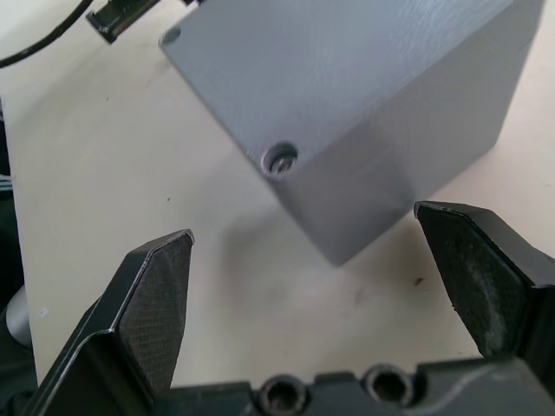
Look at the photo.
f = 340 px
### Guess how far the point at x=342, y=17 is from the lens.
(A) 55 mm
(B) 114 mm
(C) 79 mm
C

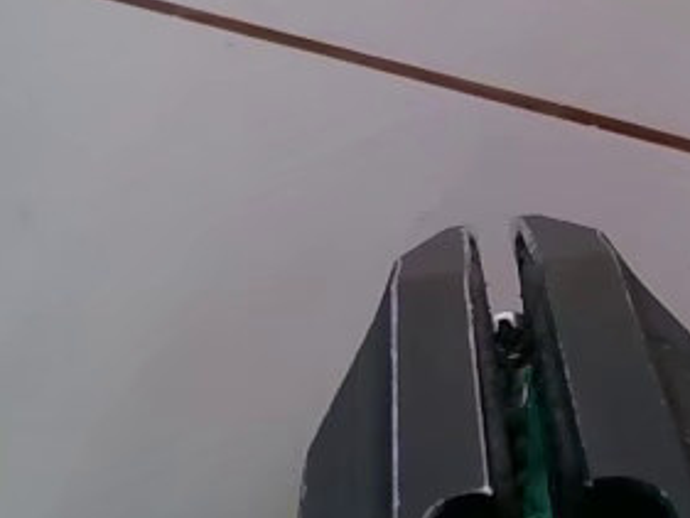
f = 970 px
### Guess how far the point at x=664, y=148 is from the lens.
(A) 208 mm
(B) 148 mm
B

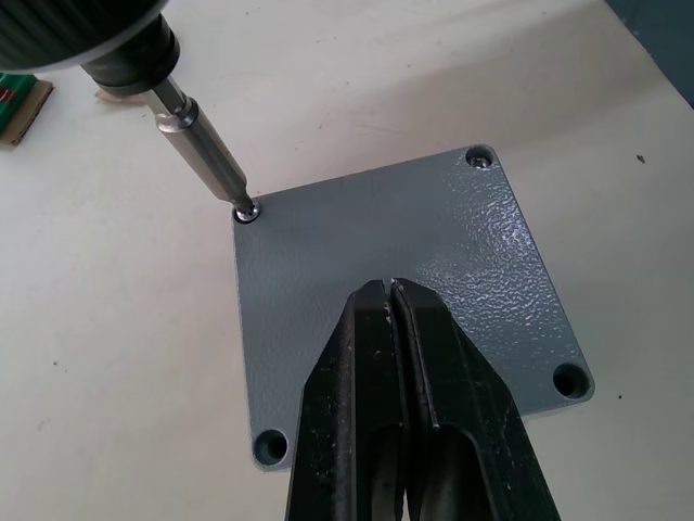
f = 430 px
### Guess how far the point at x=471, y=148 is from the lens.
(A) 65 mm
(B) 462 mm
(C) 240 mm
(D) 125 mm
D

